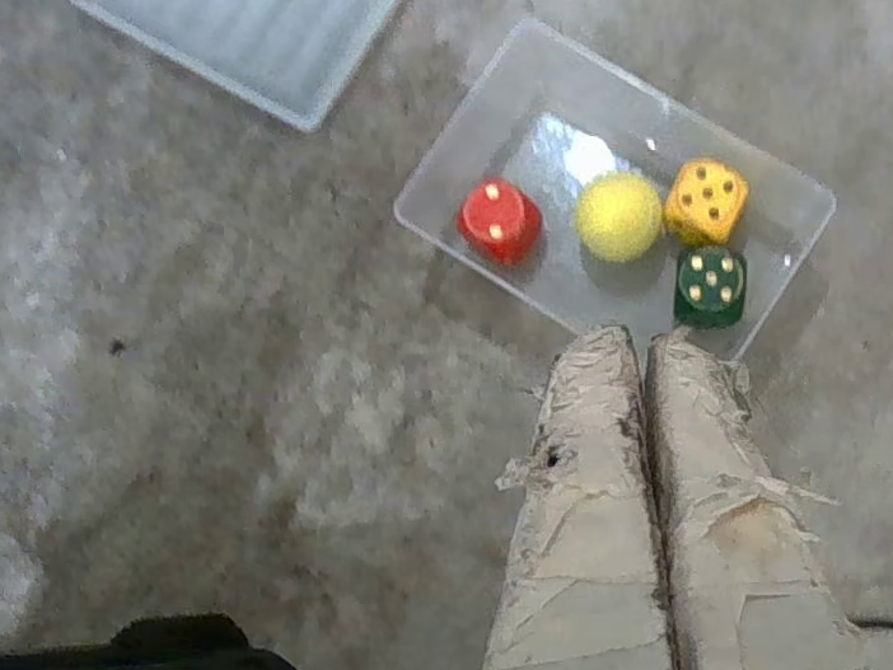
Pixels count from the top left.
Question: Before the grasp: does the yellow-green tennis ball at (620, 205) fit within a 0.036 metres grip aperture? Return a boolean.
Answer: False

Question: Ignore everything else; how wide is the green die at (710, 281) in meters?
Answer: About 0.049 metres.

